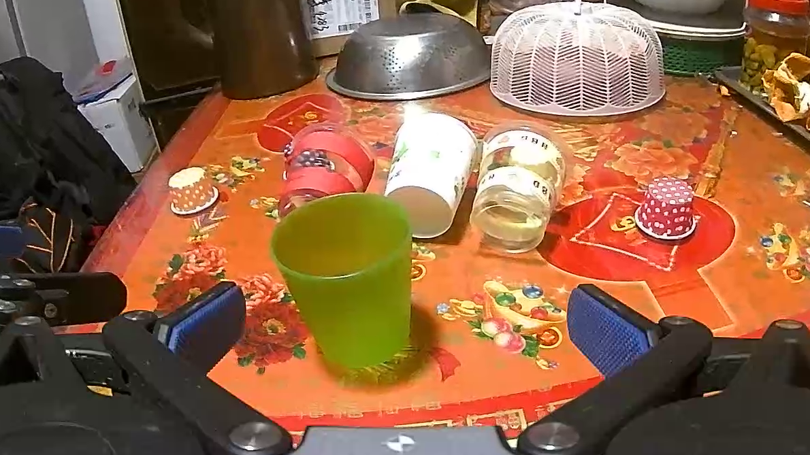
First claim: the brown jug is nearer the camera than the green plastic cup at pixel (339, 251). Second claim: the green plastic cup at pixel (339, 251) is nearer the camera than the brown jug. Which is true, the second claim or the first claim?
The second claim.
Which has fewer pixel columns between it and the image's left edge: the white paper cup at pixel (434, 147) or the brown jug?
The brown jug.
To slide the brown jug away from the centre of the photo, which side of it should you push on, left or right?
Right.
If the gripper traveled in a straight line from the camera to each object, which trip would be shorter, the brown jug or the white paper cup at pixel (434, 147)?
The white paper cup.
